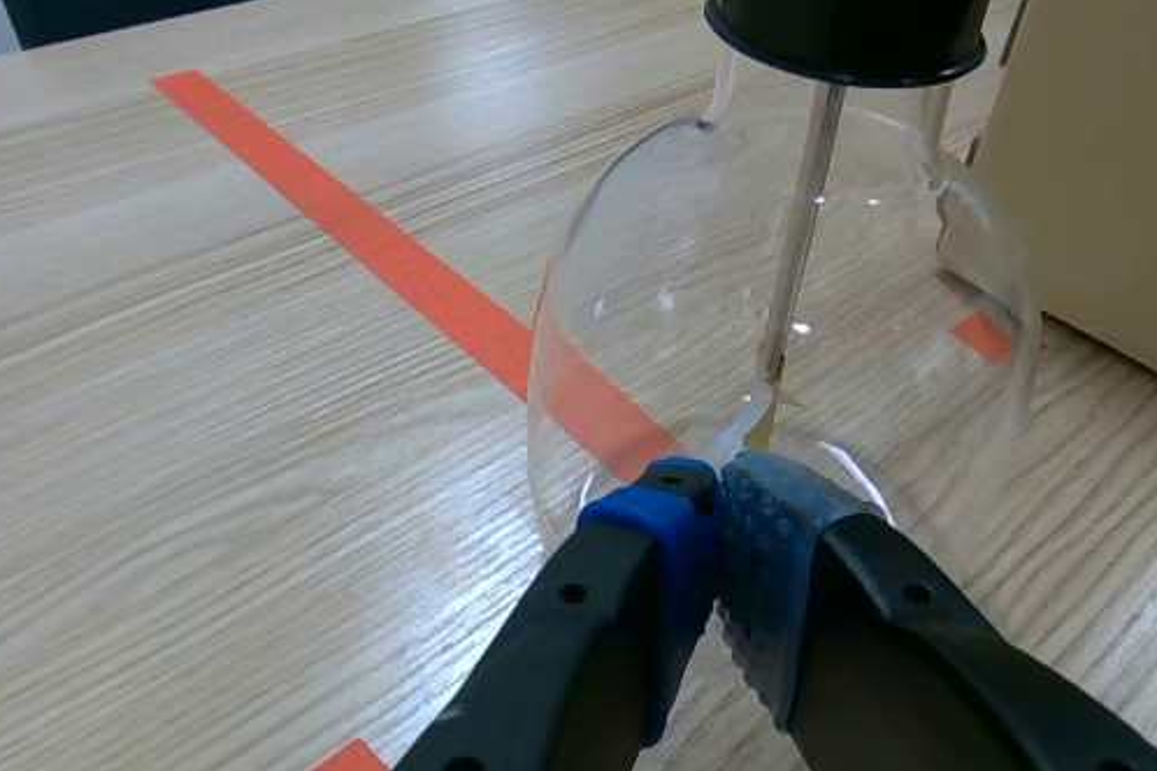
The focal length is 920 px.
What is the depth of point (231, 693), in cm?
18.0
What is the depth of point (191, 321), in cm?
26.2
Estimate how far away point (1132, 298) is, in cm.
25.4
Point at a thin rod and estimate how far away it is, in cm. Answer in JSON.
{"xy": [828, 94], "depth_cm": 12.4}
